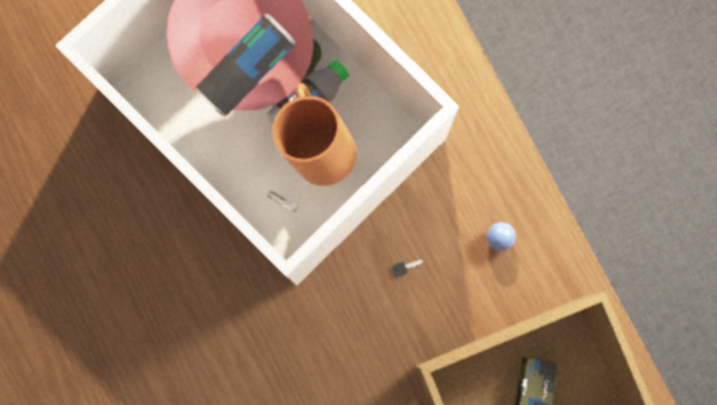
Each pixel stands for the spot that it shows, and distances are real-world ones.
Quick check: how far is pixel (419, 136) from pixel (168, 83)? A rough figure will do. approx. 402 millimeters
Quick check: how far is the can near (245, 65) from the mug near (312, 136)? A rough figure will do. approx. 135 millimeters
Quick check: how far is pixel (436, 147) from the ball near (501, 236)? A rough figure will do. approx. 163 millimeters
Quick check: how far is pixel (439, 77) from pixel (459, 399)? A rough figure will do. approx. 466 millimeters
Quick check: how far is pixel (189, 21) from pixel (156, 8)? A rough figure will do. approx. 74 millimeters
